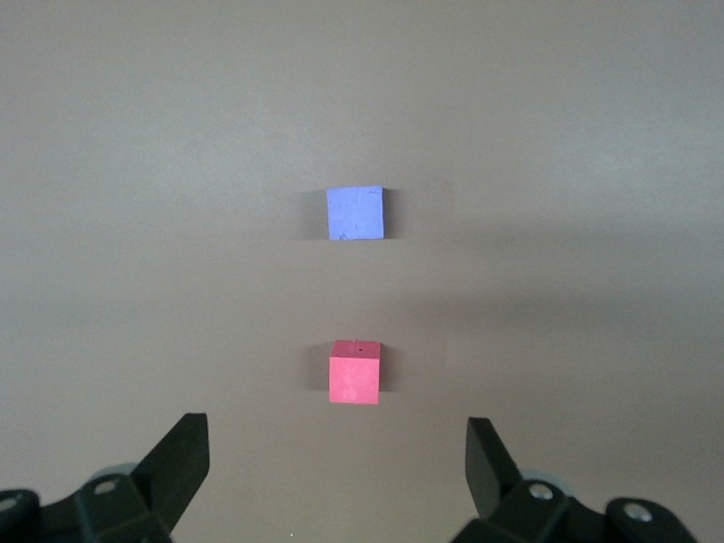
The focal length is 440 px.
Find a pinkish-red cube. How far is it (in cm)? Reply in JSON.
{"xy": [353, 359], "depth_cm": 52.9}
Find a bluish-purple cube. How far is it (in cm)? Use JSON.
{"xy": [355, 217], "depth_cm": 49.3}
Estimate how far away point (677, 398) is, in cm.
57.7
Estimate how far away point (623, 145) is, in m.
0.522
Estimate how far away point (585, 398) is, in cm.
58.3
